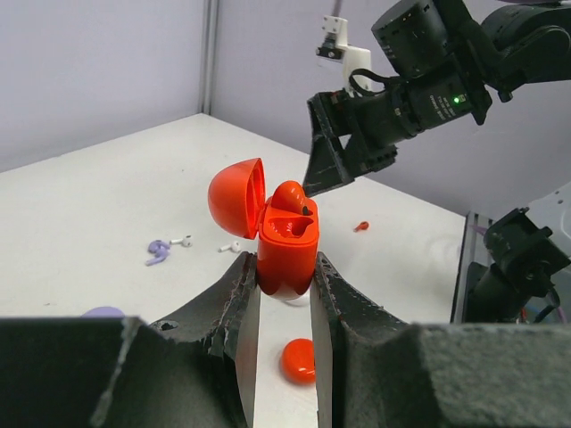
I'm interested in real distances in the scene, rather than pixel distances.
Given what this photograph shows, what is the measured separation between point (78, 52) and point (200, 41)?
12.95 inches

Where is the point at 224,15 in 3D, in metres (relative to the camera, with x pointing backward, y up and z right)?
(-0.842, 0.490, -0.149)

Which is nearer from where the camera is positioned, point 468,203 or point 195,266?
point 195,266

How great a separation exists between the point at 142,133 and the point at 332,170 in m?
0.54

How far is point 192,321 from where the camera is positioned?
76 mm

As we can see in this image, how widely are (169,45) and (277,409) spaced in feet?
2.52

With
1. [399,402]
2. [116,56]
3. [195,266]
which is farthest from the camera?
[116,56]

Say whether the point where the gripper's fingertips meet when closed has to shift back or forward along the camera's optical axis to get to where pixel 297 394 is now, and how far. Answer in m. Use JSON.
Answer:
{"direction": "forward", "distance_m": 0.199}

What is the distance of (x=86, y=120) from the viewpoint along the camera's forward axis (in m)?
0.67

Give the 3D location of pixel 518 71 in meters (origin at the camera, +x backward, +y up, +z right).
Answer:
(-0.298, 0.126, 0.201)

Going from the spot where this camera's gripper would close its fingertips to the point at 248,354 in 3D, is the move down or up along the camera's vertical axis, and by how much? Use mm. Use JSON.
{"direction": "down", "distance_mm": 22}

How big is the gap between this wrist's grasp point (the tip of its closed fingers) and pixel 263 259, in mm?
36

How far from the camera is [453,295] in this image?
519mm

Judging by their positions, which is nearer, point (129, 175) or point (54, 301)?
point (54, 301)

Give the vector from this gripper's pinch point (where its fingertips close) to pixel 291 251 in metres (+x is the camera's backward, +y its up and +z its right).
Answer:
(0.040, 0.008, 0.002)

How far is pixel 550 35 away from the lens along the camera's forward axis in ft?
0.91

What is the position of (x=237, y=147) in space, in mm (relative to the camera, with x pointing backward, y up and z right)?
(-800, 160, -110)

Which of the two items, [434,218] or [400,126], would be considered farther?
[434,218]

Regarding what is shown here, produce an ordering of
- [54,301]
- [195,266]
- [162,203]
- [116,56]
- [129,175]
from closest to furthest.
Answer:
[54,301] < [195,266] < [162,203] < [129,175] < [116,56]

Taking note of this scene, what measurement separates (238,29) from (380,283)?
2.262ft

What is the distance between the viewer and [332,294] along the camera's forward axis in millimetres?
96

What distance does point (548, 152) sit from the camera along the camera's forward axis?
65.7 cm

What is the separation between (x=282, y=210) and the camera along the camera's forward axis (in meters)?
0.13

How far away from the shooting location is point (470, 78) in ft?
1.02

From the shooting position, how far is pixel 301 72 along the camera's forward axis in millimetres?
814

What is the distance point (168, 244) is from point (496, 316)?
18.12 inches

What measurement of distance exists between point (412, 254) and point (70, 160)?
62.0 cm
